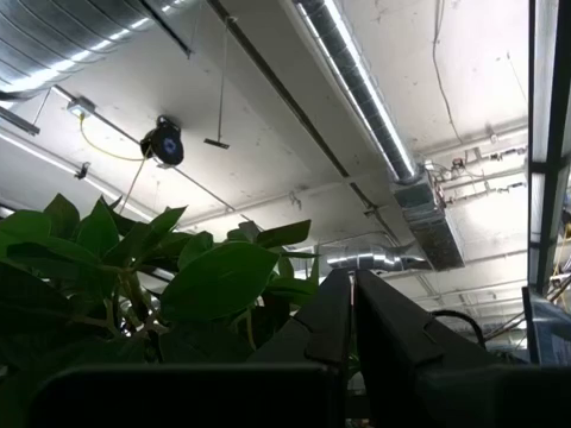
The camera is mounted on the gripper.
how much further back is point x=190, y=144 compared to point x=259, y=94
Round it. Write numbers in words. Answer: Forty-six centimetres.
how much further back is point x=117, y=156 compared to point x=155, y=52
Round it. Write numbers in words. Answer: Seventy-six centimetres.
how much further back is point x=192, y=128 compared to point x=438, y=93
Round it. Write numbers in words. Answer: Forty-six centimetres.
